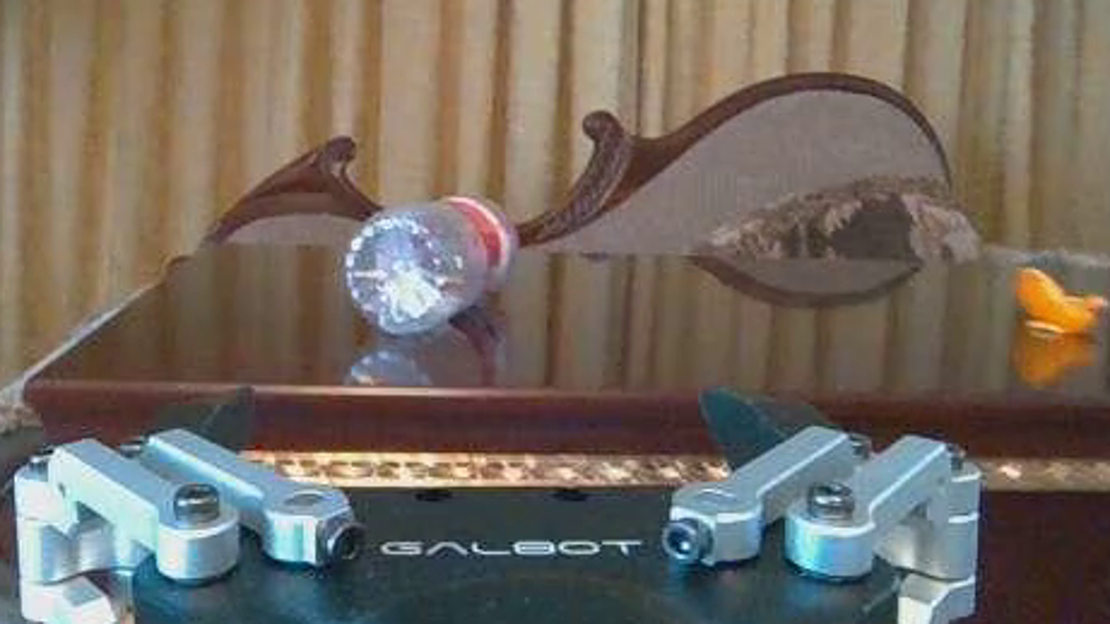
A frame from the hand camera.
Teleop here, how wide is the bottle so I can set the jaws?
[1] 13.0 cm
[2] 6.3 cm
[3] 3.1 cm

2

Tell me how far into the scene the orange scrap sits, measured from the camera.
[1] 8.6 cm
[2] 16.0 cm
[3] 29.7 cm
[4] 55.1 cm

4

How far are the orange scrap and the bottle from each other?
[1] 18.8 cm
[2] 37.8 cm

2

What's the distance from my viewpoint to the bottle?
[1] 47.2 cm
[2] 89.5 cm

1

